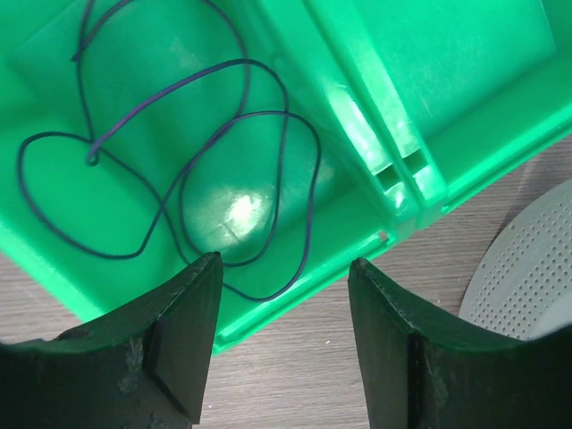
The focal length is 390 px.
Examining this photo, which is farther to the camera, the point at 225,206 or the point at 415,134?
the point at 225,206

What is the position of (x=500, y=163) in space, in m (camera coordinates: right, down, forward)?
(0.094, -0.022, 0.167)

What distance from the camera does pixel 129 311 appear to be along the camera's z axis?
3.62 inches

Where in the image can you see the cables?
(187, 171)

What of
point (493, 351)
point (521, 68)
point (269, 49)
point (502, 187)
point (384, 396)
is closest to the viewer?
point (493, 351)

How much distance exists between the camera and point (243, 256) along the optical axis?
0.701ft

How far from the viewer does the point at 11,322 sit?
0.221 meters

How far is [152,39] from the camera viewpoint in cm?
17.2

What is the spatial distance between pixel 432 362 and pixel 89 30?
0.602ft

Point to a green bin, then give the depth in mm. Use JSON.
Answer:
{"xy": [365, 117], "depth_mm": 119}

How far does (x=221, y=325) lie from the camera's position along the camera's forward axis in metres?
0.184

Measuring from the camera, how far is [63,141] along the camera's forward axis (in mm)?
164

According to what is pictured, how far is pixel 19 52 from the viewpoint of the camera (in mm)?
165

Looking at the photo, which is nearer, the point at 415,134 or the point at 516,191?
the point at 415,134

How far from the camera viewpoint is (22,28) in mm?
153

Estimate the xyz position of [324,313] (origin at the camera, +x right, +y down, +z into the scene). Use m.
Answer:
(0.025, 0.062, 0.242)

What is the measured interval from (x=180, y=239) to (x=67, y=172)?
0.224 feet

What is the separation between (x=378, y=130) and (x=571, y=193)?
136 mm

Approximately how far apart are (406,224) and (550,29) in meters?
0.135
